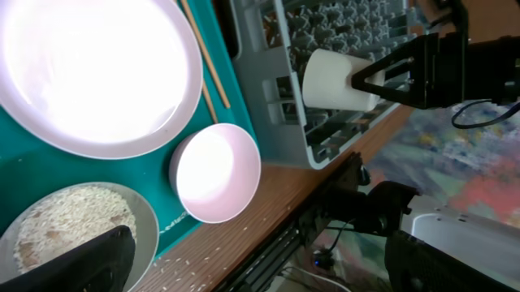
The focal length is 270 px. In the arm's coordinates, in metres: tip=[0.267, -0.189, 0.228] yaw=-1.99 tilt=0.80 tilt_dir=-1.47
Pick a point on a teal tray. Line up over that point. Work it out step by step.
Teal tray: pixel (41, 169)
Where the gripper would land: (106, 162)
Gap right in the picture ≈ -0.052 m
Gap up in the picture ≈ 0.000 m
Picture right, in the arm's axes = (cos(yaw), sin(yaw)) = (cos(-1.99), sin(-1.99)) = (-0.407, -0.913)
Picture up, in the arm's axes = (-sin(yaw), cos(yaw)) = (0.913, -0.407)
Move = gap right · picture right + gap up · picture up = -0.052 · (-0.407, -0.913) + 0.000 · (0.913, -0.407) = (0.021, 0.047) m
Target = tip + move = (0.267, -0.189) + (0.021, 0.047) = (0.288, -0.142) m
Length of the move = √(0.021² + 0.047²) = 0.051 m
Lined up before moving (within 0.02 m)? 0.051 ≥ 0.02, so no
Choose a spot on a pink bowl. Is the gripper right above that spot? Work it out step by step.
Pink bowl: pixel (215, 165)
Where the gripper would land: (106, 162)
Gap right in the picture ≈ 0.129 m
Gap up in the picture ≈ -0.015 m
Picture right, in the arm's axes = (cos(yaw), sin(yaw)) = (cos(-1.99), sin(-1.99)) = (-0.407, -0.913)
Picture up, in the arm's axes = (-sin(yaw), cos(yaw)) = (0.913, -0.407)
Move = gap right · picture right + gap up · picture up = 0.129 · (-0.407, -0.913) + (-0.015) · (0.913, -0.407) = (-0.066, -0.112) m
Target = tip + move = (0.267, -0.189) + (-0.066, -0.112) = (0.201, -0.301) m
Length of the move = √((-0.066)² + (-0.112)²) = 0.130 m
Lined up (within 0.02 m)? 0.130 ≥ 0.02, so no
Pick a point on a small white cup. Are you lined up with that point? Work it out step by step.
Small white cup: pixel (329, 92)
Where the gripper would land: (106, 162)
Gap right in the picture ≈ 0.213 m
Gap up in the picture ≈ 0.081 m
Picture right, in the arm's axes = (cos(yaw), sin(yaw)) = (cos(-1.99), sin(-1.99)) = (-0.407, -0.913)
Picture up, in the arm's axes = (-sin(yaw), cos(yaw)) = (0.913, -0.407)
Move = gap right · picture right + gap up · picture up = 0.213 · (-0.407, -0.913) + 0.081 · (0.913, -0.407) = (-0.013, -0.227) m
Target = tip + move = (0.267, -0.189) + (-0.013, -0.227) = (0.254, -0.416) m
Length of the move = √((-0.013)² + (-0.227)²) = 0.227 m
Lined up (within 0.02 m)? 0.227 ≥ 0.02, so no
